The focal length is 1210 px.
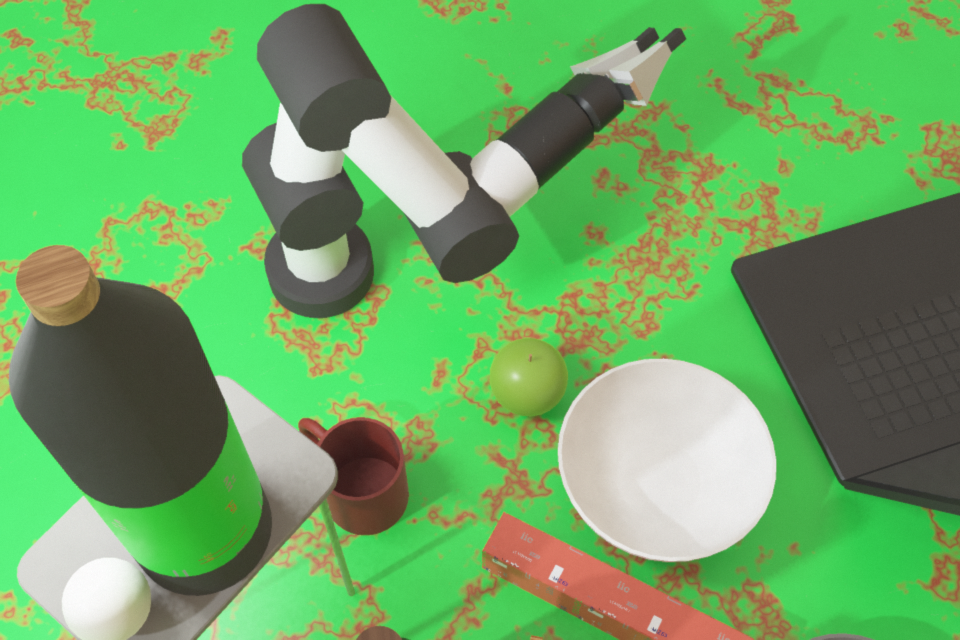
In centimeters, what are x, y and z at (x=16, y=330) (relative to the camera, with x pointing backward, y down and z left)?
(-113.1, 1.0, 43.4)

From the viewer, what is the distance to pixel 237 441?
2.169 ft

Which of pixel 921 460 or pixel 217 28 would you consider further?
pixel 217 28

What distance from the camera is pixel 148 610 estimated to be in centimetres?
72.1

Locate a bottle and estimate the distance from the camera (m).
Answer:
(138,422), 0.544 m

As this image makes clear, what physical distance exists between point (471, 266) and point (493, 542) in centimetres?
23.4

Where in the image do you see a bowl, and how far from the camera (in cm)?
[666,460], 106.5 cm

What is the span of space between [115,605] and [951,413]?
741 mm

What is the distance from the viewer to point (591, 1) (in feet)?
4.371

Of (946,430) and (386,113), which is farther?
(946,430)

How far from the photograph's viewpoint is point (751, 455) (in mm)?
1037

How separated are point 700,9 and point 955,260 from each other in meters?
0.394

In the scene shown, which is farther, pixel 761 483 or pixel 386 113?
pixel 761 483

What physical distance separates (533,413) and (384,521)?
16.0 centimetres

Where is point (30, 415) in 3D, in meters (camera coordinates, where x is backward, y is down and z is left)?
(-0.546, 0.043, 0.203)

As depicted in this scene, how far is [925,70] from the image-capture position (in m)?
1.285

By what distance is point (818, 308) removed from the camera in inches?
44.50

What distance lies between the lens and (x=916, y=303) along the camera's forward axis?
44.61 inches

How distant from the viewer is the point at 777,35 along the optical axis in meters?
1.309
